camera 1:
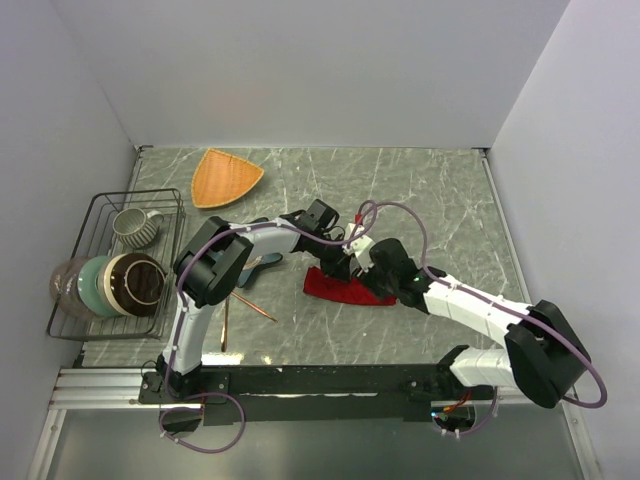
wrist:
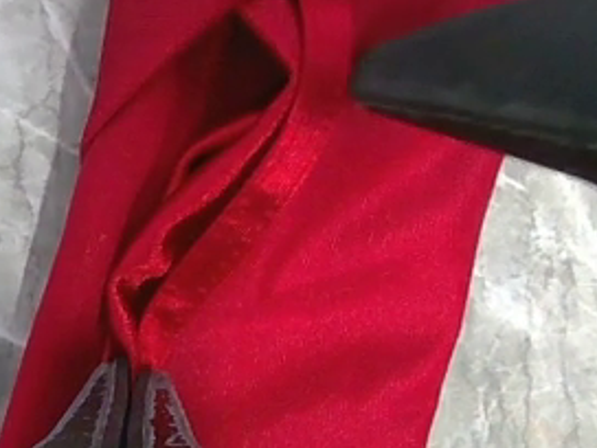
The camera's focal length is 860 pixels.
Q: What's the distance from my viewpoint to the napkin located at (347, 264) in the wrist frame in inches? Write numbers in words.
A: six inches
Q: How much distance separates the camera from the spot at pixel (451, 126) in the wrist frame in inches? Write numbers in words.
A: five inches
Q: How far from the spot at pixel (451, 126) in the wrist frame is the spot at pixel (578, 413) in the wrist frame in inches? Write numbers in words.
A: four inches
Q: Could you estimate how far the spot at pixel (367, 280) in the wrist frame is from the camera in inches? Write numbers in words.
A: six inches
